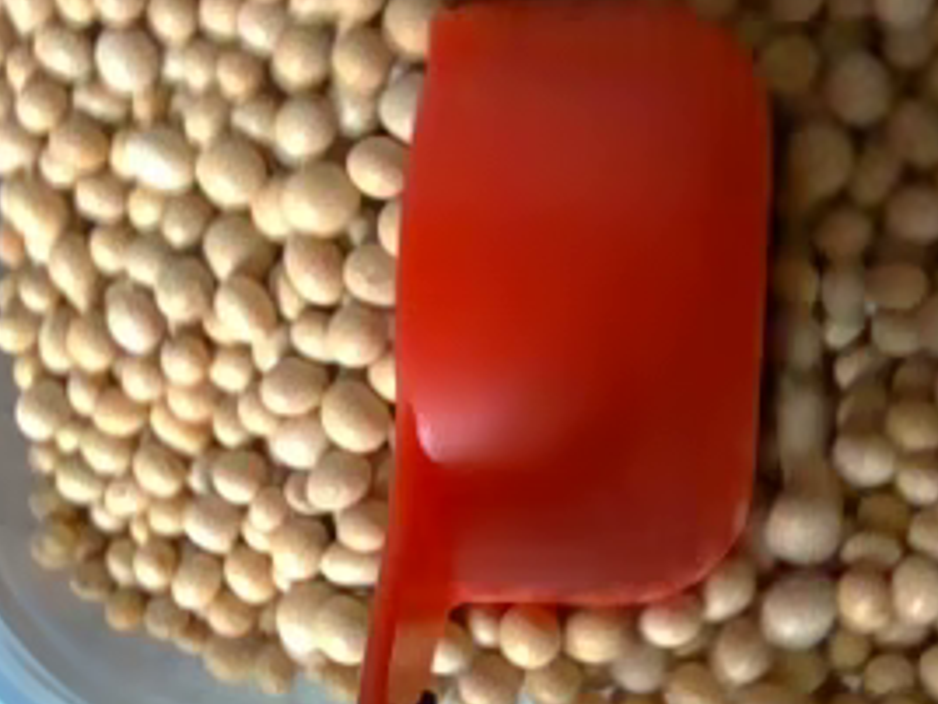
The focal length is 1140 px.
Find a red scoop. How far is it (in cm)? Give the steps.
Location: (589, 162)
Edge pixels: (399, 406), (755, 437)
Apparent span = √((755 − 399)² + (437 − 406)²) = 357 px
Actual span ≈ 3.2 cm
Distance = focal length × actual span / apparent span = 1140 × 3.2 / 357 = 10.2 cm
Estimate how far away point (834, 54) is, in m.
0.10
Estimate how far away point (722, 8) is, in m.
0.10
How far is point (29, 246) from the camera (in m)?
0.13
